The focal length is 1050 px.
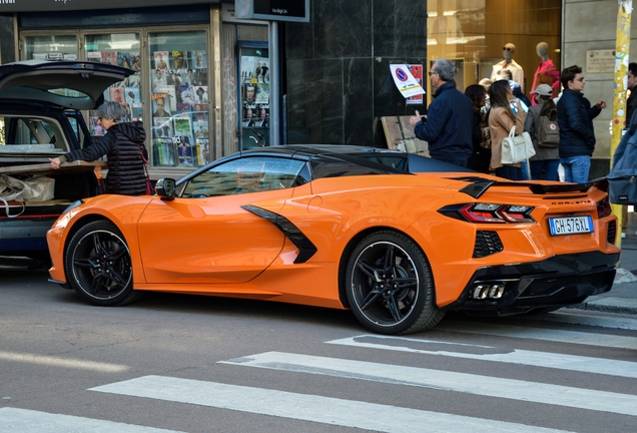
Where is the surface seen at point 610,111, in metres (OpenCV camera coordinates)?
(4.63, -1.66, 16.72)

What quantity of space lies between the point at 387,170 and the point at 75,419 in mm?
3517

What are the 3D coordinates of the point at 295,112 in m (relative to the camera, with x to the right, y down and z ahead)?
(-0.34, -1.54, 15.70)

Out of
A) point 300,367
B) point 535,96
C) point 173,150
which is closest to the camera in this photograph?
point 300,367

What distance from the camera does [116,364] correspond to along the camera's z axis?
6.54 meters

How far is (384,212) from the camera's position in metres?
7.32

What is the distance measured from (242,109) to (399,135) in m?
3.32

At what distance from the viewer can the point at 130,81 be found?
1781 centimetres

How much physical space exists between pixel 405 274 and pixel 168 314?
7.35 ft

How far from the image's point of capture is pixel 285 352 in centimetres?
689

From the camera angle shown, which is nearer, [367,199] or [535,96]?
[367,199]

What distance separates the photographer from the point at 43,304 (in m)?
9.13

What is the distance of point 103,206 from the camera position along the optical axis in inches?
351

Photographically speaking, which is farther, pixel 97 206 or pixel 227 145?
pixel 227 145

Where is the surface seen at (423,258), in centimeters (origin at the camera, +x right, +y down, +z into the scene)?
(71, 28, 713)

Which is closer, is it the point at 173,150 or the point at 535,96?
the point at 535,96

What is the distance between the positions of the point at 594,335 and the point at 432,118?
3990 mm

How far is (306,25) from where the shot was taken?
605 inches

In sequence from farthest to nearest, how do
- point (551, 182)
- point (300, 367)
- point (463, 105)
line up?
point (463, 105) → point (551, 182) → point (300, 367)

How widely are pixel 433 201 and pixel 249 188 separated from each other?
171cm

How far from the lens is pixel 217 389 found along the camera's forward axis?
19.1ft

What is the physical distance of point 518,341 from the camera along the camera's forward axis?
7324 mm

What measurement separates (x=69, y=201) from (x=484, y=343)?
5360 mm
